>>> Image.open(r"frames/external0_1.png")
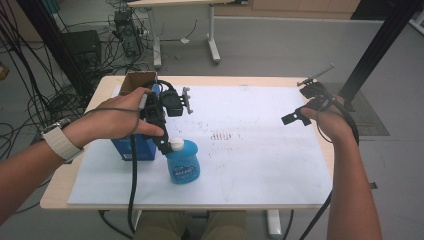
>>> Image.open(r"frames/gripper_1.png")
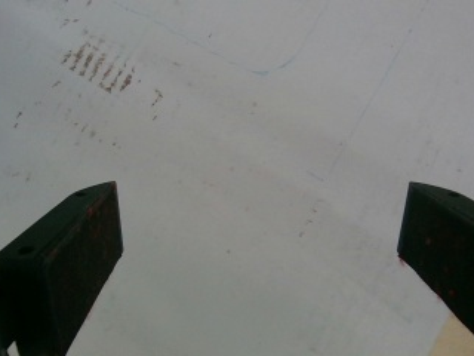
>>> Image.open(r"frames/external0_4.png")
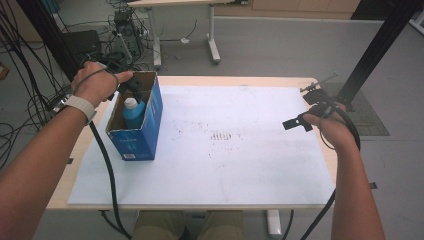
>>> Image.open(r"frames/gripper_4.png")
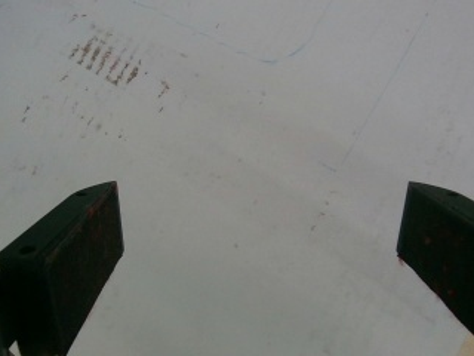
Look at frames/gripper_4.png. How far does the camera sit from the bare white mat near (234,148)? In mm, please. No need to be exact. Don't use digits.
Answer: Two hundred seventy-eight millimetres
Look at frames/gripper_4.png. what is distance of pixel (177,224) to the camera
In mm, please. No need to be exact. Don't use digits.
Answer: Two hundred seventy-one millimetres
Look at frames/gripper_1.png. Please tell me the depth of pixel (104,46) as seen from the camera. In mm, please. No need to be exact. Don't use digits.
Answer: Three hundred sixteen millimetres
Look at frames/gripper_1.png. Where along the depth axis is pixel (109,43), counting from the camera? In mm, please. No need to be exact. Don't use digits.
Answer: Three hundred seventeen millimetres
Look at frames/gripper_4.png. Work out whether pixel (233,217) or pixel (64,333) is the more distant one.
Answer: Pixel (233,217)
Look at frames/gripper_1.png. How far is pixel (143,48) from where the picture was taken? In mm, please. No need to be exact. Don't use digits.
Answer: Three hundred thirteen millimetres
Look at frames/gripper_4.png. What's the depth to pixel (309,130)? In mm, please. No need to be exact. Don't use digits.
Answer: Two hundred seventy-four millimetres
